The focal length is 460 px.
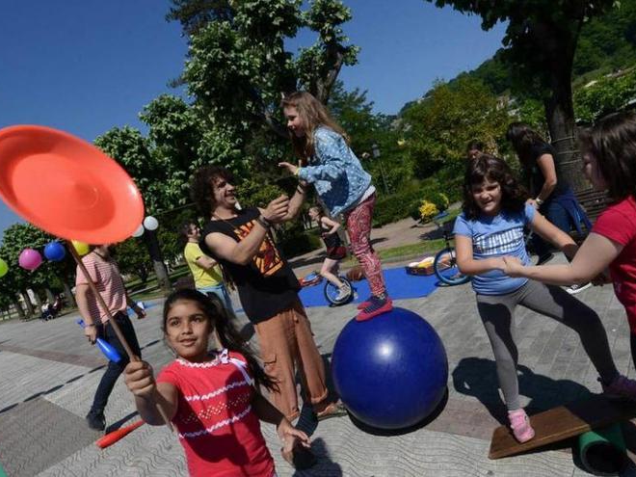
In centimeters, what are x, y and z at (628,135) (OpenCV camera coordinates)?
(146, -48, 206)

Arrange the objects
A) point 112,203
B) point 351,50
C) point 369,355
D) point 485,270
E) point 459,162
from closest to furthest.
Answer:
1. point 112,203
2. point 485,270
3. point 369,355
4. point 351,50
5. point 459,162

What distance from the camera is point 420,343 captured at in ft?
12.3

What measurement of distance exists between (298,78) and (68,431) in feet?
43.2

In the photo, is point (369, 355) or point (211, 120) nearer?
point (369, 355)

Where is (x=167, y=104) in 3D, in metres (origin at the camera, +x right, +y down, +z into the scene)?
(-6.49, -5.80, 20.43)

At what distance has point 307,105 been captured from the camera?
3984 millimetres

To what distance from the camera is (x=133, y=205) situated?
6.57 feet

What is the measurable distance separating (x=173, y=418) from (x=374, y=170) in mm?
35880

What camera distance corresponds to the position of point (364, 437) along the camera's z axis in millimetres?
4063

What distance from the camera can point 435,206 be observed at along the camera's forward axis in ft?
62.6

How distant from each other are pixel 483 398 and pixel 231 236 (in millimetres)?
2723

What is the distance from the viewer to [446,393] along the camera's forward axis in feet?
14.4

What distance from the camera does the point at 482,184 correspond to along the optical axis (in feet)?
9.88

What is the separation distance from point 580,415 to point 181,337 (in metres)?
2.66

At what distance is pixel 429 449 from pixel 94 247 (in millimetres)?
4671

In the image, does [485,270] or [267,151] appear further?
[267,151]

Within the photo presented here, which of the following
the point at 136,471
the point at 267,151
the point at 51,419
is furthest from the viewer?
the point at 267,151

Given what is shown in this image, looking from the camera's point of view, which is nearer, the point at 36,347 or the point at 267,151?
the point at 36,347

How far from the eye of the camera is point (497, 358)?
3254mm

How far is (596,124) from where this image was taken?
2.20 m

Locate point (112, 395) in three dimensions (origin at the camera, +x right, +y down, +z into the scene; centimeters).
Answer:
(-325, 250, 756)

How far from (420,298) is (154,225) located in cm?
784
